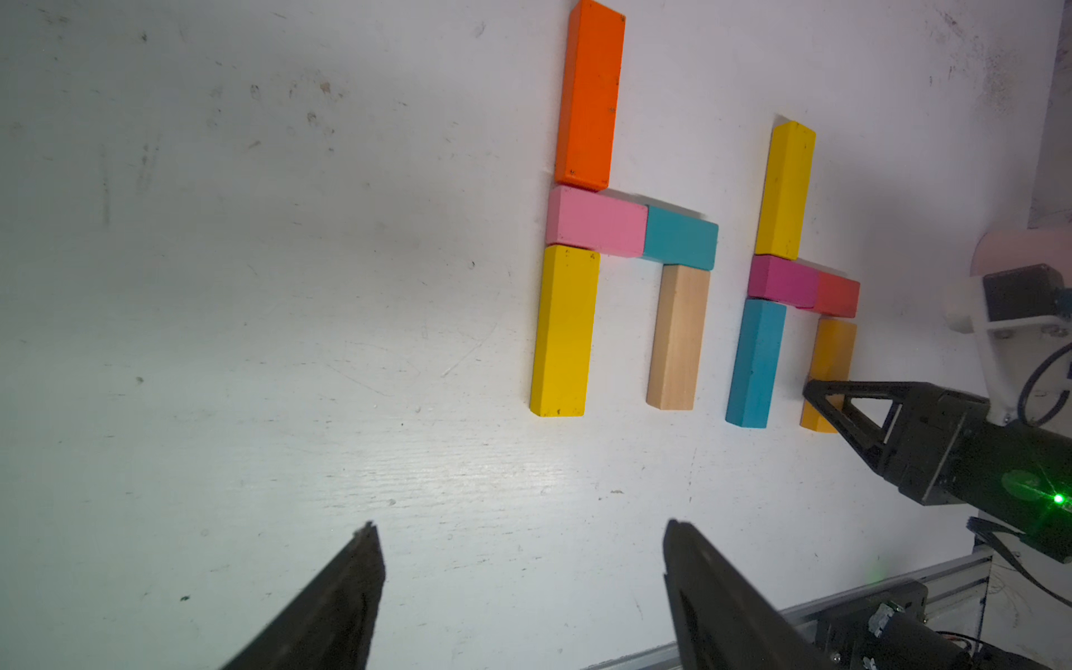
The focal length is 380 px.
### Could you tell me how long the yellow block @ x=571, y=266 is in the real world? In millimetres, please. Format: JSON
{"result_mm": 88}

